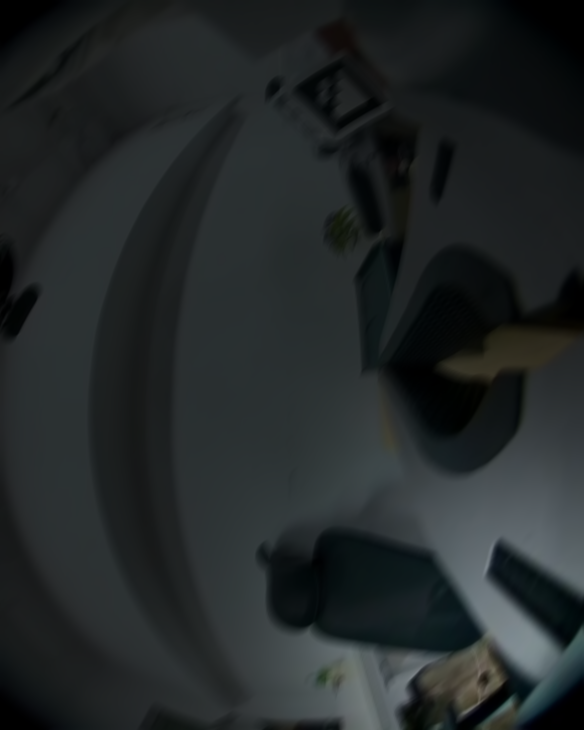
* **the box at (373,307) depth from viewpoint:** 377 millimeters
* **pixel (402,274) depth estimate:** 77 millimeters
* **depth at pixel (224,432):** 476 millimeters
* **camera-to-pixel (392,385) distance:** 93 millimeters
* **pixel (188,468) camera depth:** 457 millimeters
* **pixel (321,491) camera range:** 449 millimeters
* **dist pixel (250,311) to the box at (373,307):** 338 millimeters
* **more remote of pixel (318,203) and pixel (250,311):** Pixel (318,203)
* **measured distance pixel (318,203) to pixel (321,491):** 1011 millimeters
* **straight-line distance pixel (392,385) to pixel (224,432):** 484 millimeters
